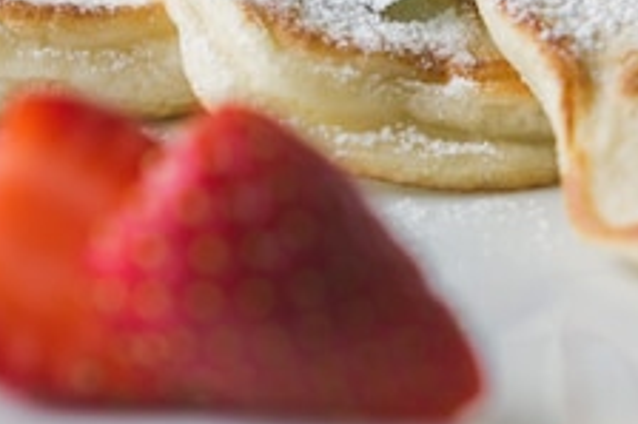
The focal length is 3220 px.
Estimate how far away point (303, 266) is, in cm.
29.1
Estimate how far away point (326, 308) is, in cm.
29.1
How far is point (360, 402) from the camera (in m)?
0.29
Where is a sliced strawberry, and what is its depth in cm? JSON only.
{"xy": [274, 285], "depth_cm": 29.0}
